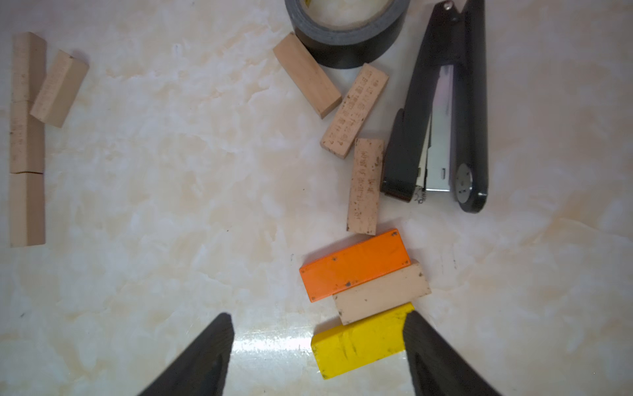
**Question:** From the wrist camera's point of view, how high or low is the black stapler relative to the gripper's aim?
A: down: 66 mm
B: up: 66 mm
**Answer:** B

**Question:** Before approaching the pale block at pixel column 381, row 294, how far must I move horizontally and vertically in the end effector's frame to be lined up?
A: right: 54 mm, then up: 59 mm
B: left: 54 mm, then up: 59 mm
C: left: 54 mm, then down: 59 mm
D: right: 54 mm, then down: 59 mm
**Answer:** D

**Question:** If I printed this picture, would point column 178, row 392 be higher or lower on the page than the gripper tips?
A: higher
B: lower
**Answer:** B

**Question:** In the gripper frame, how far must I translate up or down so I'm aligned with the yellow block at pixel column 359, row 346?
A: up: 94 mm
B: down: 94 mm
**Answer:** B

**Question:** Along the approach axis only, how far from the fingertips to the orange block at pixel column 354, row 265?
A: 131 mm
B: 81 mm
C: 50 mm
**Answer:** B

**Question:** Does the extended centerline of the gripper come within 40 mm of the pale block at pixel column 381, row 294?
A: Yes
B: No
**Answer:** B

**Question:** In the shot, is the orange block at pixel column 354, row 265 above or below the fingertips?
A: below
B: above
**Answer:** B

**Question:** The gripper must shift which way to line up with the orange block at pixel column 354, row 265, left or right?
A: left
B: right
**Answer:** B

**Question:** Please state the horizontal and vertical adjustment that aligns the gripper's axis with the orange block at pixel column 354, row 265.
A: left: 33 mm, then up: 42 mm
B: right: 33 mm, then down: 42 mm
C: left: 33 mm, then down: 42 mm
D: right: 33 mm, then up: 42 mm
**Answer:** B

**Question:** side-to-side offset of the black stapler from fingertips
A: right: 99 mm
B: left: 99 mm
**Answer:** A

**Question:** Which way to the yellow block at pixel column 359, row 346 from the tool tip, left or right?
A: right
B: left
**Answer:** A

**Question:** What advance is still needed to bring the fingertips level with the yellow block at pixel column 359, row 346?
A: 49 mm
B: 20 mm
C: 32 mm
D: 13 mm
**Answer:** A

